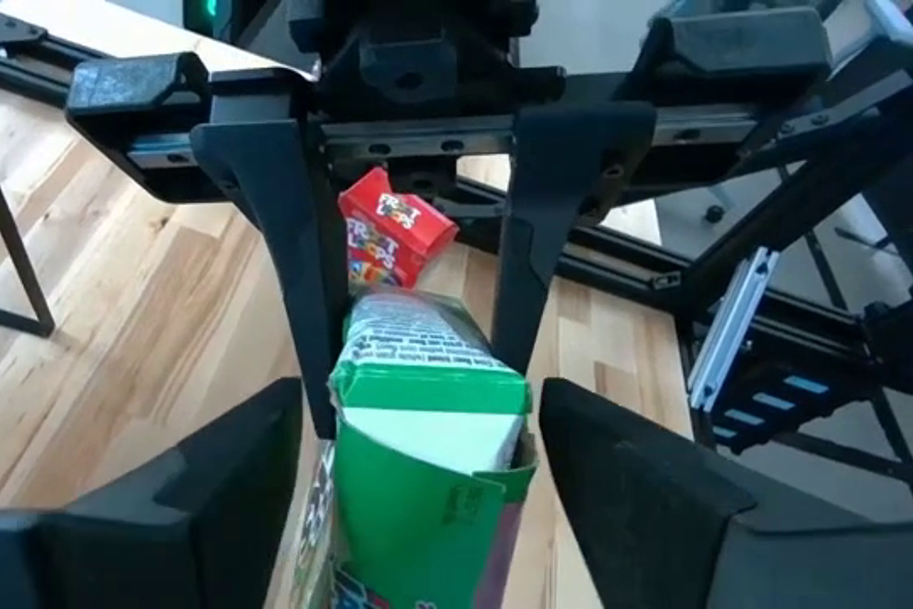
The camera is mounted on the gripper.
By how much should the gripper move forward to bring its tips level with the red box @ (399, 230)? about 10.3 inches
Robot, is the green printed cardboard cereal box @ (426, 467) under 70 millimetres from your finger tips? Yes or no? yes
